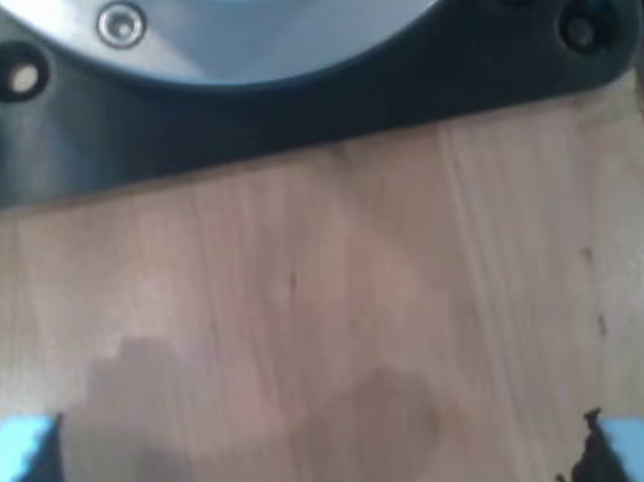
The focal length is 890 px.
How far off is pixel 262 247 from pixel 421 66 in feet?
0.16

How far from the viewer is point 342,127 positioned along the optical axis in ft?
0.55

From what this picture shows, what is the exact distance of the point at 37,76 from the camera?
0.568 ft

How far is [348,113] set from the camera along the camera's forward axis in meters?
0.17

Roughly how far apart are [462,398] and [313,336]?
0.105ft

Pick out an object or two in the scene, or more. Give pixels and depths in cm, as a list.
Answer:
- black arm base plate (284,97): 15.9 cm

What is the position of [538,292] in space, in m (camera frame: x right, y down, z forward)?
(0.043, 0.010, 0.178)

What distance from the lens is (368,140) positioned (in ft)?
0.58

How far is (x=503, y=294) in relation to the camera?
0.18m

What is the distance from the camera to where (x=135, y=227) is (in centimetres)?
17.5

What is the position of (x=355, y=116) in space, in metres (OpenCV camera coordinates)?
(0.006, -0.024, 0.170)

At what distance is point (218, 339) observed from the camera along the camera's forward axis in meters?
0.18

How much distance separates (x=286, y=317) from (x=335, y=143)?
3.6 centimetres

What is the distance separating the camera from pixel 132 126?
0.562ft

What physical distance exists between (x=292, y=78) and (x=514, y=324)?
0.220 ft
